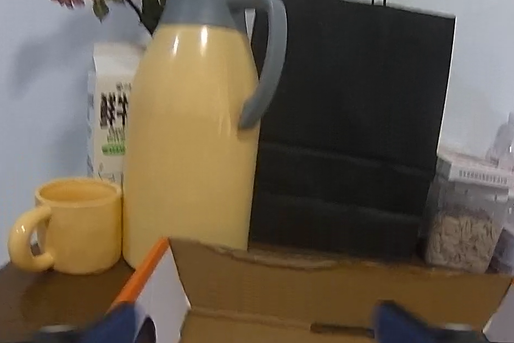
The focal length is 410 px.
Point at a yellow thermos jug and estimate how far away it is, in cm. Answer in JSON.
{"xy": [198, 99], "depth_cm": 35.6}
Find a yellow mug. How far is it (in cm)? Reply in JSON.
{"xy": [76, 217], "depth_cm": 37.0}
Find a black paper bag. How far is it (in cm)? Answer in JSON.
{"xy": [350, 126], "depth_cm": 49.0}
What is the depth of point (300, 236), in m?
0.53
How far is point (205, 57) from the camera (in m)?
0.35
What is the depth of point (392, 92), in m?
0.47
